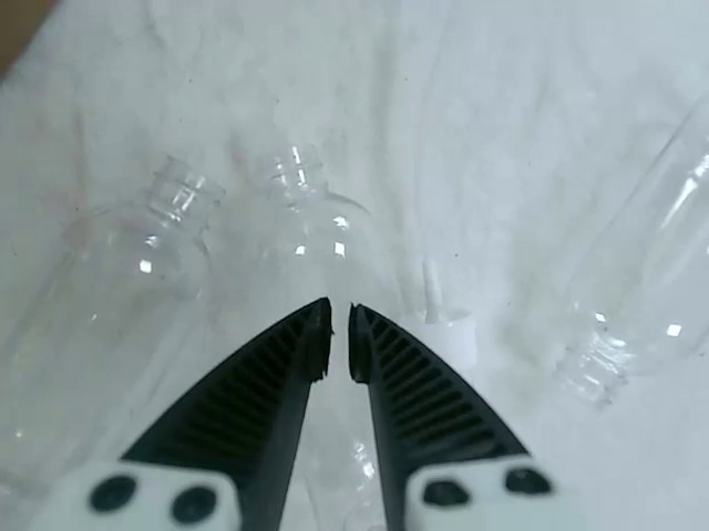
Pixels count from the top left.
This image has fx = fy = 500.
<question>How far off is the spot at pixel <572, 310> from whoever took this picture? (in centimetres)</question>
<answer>About 17.9 cm.</answer>
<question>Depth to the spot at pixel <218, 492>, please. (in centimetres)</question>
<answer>Around 7.4 cm.</answer>
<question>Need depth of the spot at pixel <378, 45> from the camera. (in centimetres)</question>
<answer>The spot at pixel <378, 45> sits about 16.5 cm away.</answer>
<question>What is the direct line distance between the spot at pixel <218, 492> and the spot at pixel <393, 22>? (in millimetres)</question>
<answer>Close to 148 mm.</answer>
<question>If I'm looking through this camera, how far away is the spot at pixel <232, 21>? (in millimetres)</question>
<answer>Around 160 mm.</answer>
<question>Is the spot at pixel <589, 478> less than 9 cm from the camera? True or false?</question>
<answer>false</answer>
